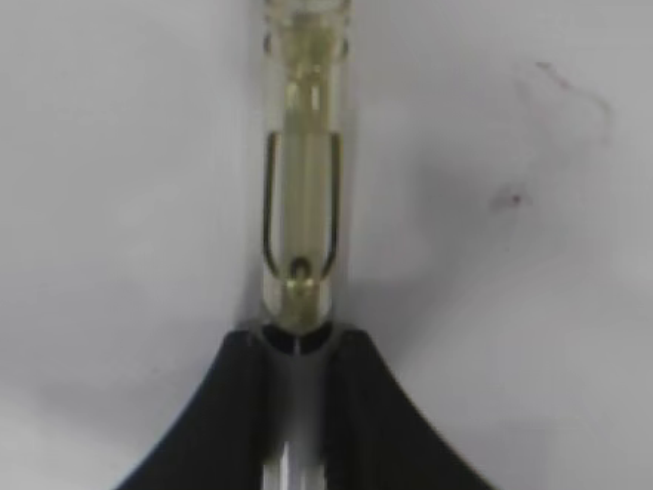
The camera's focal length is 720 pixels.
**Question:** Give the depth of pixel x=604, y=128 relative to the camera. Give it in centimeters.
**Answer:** Estimated at 10.7 centimeters.

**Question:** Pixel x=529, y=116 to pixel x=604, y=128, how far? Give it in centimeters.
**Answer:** Somewhere around 1.1 centimeters.

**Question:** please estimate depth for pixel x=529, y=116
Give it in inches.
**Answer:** Around 4.2 inches.

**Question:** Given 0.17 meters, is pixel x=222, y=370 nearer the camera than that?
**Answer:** yes

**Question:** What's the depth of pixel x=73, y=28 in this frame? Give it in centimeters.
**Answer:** Its depth is about 9.9 centimeters.

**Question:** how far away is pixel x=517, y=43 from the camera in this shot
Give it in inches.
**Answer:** Depth: 4.0 inches.

